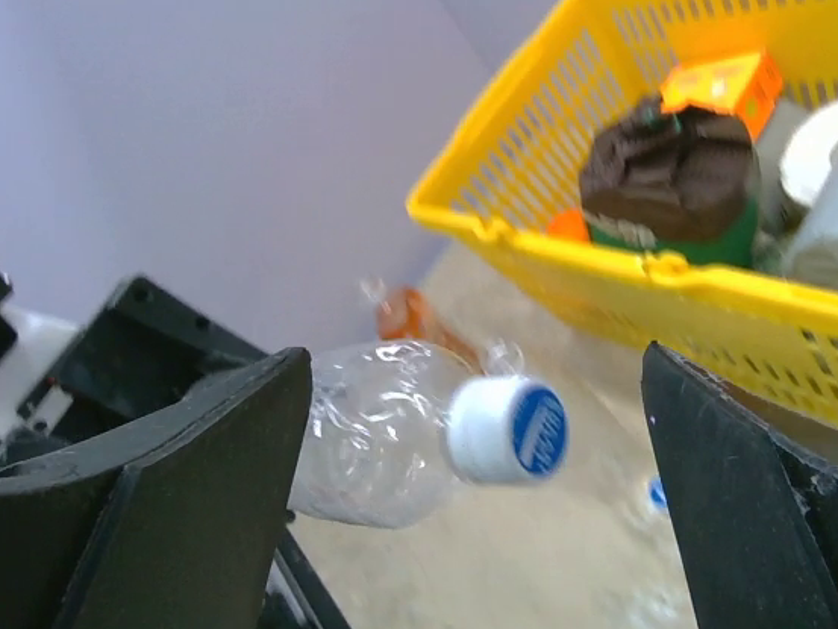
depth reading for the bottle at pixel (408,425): 178 mm
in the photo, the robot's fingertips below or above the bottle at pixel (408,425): above
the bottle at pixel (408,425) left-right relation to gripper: left
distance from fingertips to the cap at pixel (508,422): 21 mm
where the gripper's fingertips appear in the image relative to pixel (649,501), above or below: above
